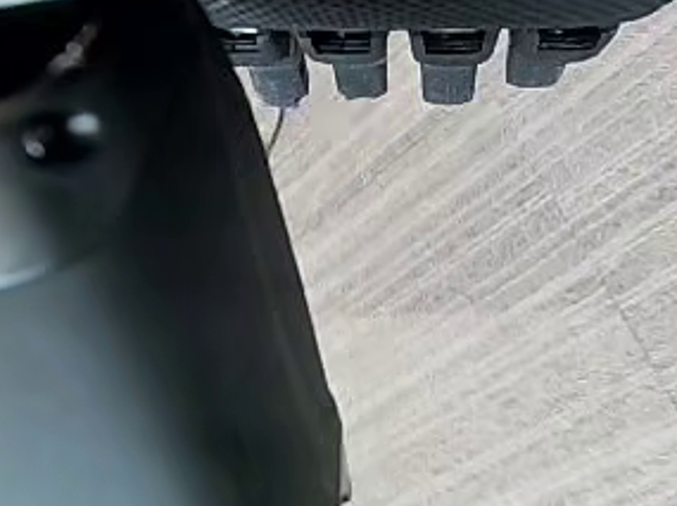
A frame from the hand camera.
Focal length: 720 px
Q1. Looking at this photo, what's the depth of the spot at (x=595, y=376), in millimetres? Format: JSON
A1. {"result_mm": 654}

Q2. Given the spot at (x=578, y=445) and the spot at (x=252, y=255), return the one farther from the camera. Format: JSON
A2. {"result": "spot at (x=578, y=445)"}

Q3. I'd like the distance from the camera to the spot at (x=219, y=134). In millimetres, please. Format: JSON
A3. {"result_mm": 61}

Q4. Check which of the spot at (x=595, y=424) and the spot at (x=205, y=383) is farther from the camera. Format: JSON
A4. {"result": "spot at (x=595, y=424)"}

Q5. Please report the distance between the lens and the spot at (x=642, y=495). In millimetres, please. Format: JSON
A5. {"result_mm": 622}

